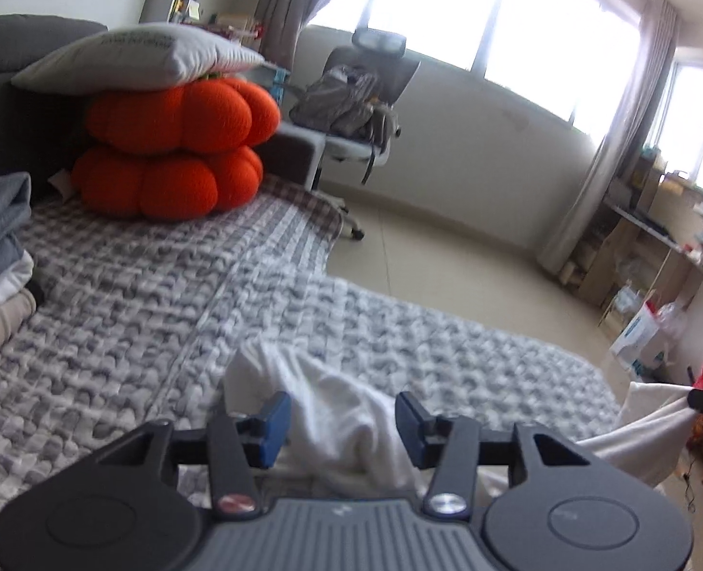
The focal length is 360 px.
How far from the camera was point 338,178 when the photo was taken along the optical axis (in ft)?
7.346

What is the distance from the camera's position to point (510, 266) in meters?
2.161

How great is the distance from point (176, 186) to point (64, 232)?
18.9cm

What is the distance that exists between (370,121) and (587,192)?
1549 mm

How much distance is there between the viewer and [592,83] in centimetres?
182.5

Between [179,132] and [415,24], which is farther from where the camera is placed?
[415,24]

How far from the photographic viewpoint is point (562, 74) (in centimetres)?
183.6

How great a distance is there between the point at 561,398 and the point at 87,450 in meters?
0.489

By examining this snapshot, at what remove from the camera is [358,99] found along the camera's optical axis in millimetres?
1452

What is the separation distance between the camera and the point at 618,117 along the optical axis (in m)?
1.706

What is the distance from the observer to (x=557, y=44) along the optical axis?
68.52 inches

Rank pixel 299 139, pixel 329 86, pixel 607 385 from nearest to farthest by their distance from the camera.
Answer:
pixel 607 385
pixel 299 139
pixel 329 86

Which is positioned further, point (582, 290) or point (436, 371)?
point (582, 290)

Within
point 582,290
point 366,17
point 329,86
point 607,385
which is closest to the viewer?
point 607,385

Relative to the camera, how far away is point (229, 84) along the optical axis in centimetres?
52.9

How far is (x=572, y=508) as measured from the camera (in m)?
0.050

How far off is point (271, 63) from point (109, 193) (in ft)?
5.704

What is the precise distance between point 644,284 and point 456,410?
87.90 inches

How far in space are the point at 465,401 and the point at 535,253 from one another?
2.428m

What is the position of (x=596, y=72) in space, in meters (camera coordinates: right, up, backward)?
(1.749, 1.568, -1.780)

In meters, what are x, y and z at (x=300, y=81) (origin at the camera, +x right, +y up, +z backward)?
(-0.297, 1.251, -1.920)

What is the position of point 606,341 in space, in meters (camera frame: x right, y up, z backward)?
(1.482, -0.292, -1.681)
